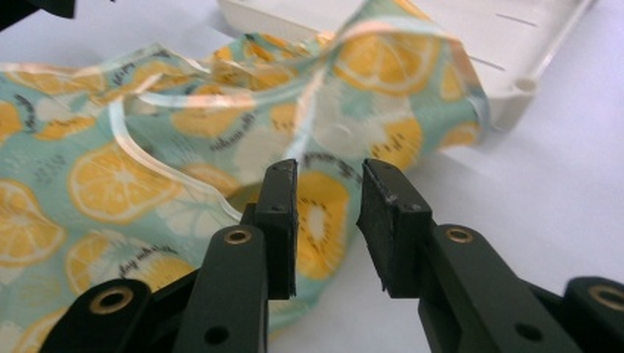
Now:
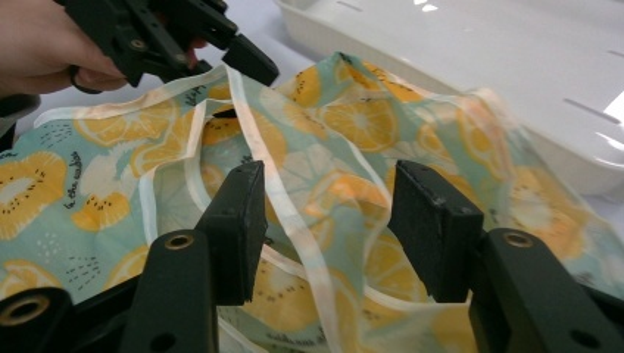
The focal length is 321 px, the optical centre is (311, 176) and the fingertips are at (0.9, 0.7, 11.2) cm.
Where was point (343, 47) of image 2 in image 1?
[273, 29]
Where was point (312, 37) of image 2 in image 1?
[249, 23]
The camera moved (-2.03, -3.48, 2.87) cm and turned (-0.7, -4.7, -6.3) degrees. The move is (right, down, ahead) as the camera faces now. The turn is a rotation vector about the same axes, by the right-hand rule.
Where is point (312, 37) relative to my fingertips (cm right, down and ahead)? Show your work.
In image 1: (249, 23)
Lens distortion: small
With the camera's turn undone = (249, 23) rotated by (0.7, 4.7, 6.3) degrees = (293, 15)
Shift in y = 15 - 37 = -22 px
Pixels from centre = 15 - 176 = -161 px
Depth = (focal length * move down - pixels from centre * move ahead) / shift = (321 * (-3.48) - (-161) * 2.87) / (-22) = (-1117.08 - (-462.07)) / (-22) = -655.01 / (-22) = 29.8 cm
Right of the camera = (x - centre x) * depth / focal length = (312 - 311) * 29.8 / 321 = 0.1 cm
Down from the camera = (y - centre y) * depth / focal length = (37 - 176) * 29.8 / 321 = -12.9 cm
Offset = (right, down, depth) - fingertips = (0.1, -12.9, 29.8) - (0.9, 0.7, 11.2) = (-0.8, -13.6, 18.6) cm
Between the fingers? no
